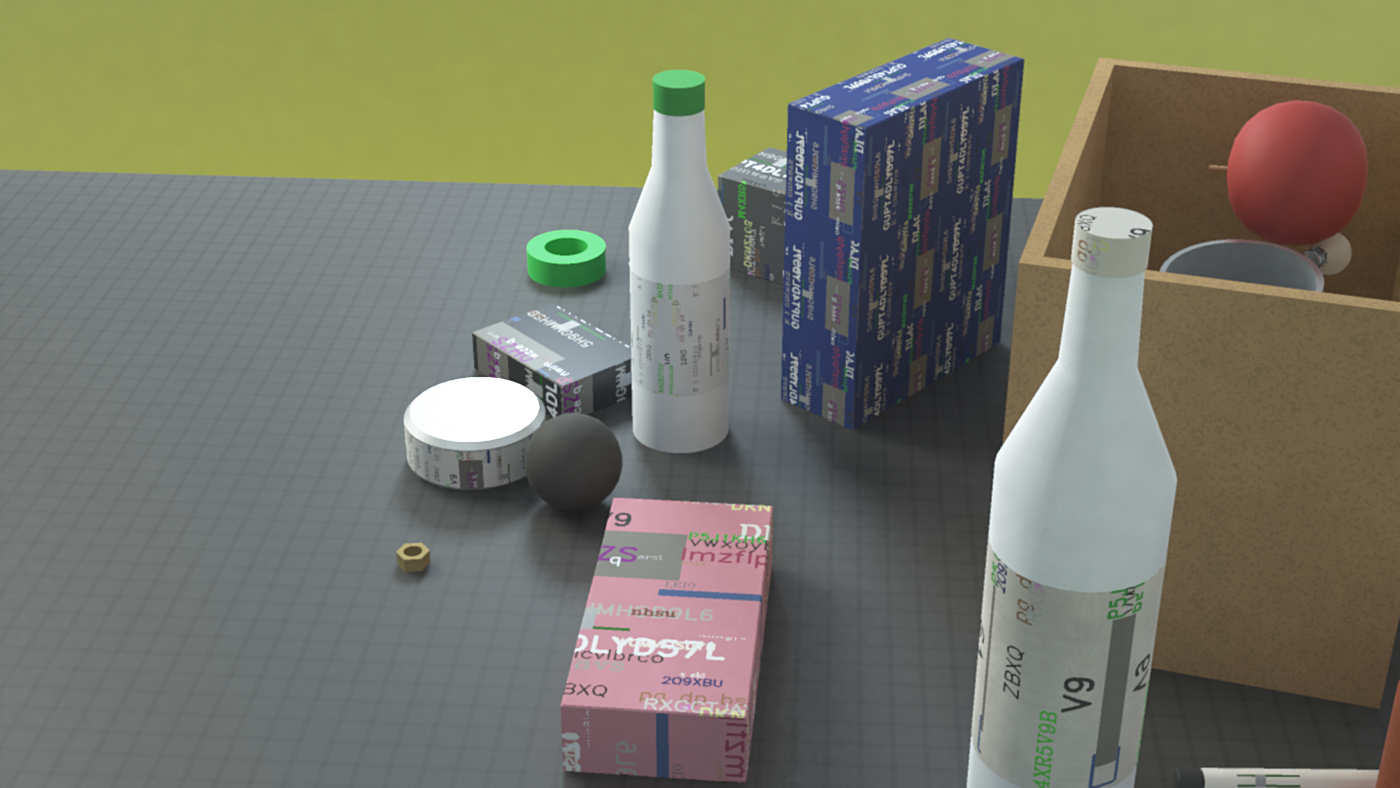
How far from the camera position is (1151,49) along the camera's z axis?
14.639 ft

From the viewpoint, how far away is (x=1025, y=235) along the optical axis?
148.0 centimetres

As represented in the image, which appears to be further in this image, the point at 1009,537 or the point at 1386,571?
the point at 1386,571

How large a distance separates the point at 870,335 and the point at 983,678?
14.55 inches

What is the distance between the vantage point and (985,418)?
1238mm

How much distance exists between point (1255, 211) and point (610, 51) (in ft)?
11.427

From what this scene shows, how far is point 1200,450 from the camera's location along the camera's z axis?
0.946 meters

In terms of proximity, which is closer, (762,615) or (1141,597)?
(1141,597)

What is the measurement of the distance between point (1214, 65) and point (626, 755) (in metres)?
3.747

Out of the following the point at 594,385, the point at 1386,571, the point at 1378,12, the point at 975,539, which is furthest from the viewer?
the point at 1378,12

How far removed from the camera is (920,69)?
121.1 centimetres

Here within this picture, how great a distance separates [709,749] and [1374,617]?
0.334m

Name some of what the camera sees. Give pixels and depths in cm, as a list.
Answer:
- bulb [1330,254]: 109.3 cm

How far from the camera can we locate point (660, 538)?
1.046 metres

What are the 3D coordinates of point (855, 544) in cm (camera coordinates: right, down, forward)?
(8.9, 8.6, 111.4)

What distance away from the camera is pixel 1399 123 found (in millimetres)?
1133

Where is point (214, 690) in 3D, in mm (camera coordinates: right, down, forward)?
(-248, 151, 997)

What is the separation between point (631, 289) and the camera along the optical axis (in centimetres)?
117.1
